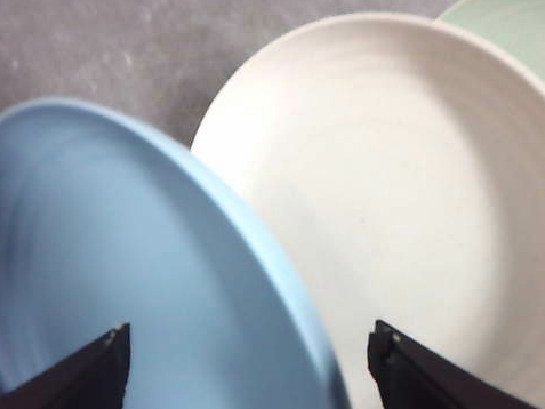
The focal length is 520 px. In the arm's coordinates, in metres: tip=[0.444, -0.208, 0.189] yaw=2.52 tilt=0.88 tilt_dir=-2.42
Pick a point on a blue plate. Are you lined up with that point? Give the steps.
Blue plate: at (163, 337)
Going straight down, the gripper lands at: (220, 374)
Offset right in the picture ≈ -0.017 m
Offset up in the picture ≈ 0.016 m
Picture right, in the arm's axes = (cos(yaw), sin(yaw)) = (cos(2.52), sin(2.52)) = (-0.813, 0.582)
Picture up, in the arm's axes = (-sin(yaw), cos(yaw)) = (-0.582, -0.813)
Move = offset right × picture right + offset up × picture up = -0.017 × (-0.813, 0.582) + 0.016 × (-0.582, -0.813) = (0.005, -0.023) m
New position = tip + move = (0.444, -0.208) + (0.005, -0.023) = (0.449, -0.231) m
Distance to move = √(0.005² + (-0.023)²) = 0.024 m
Lined up (within 0.02 m)? 0.024 ≥ 0.02, so no
